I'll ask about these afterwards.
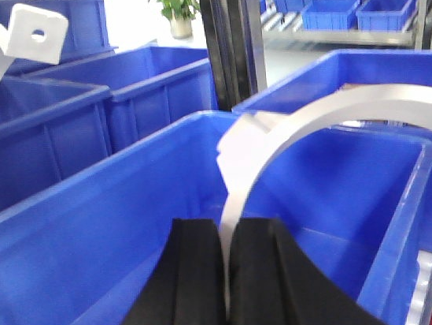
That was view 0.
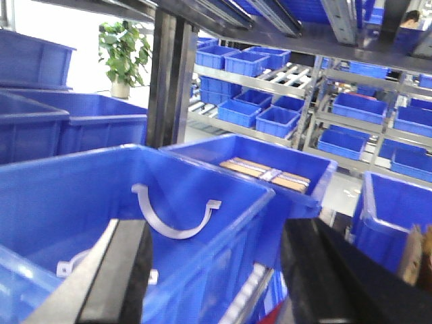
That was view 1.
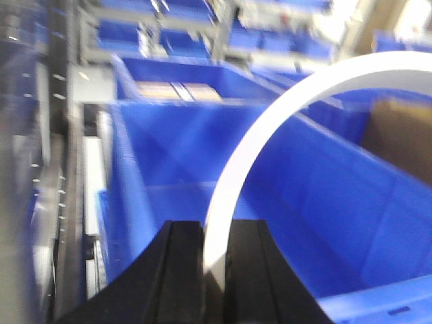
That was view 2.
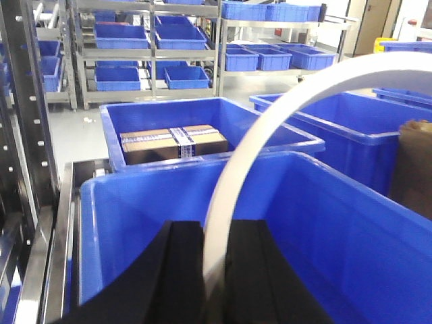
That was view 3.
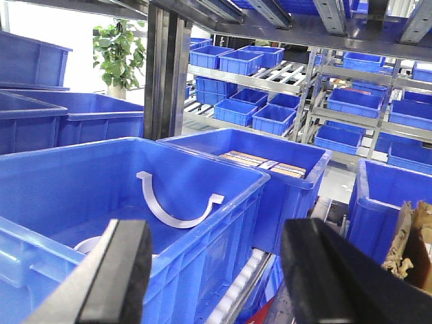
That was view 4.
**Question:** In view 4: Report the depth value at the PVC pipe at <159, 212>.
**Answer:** 707 mm

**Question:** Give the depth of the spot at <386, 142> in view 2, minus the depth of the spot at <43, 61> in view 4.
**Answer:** -593 mm

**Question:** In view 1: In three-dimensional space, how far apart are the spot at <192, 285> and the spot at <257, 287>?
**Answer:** 319 mm

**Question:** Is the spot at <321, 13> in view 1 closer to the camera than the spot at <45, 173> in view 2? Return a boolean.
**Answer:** false

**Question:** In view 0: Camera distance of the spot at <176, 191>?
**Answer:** 553 mm

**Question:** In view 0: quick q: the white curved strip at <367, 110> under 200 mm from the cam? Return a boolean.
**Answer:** true

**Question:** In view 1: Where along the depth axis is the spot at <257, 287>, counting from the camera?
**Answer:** 613 mm

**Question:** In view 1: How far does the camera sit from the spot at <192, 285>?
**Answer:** 335 mm

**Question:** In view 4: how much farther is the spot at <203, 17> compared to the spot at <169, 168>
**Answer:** 216 mm

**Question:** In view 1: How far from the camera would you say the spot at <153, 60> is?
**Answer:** 967 mm

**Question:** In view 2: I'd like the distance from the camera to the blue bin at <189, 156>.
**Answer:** 591 mm

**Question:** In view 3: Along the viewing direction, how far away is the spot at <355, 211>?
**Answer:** 399 mm

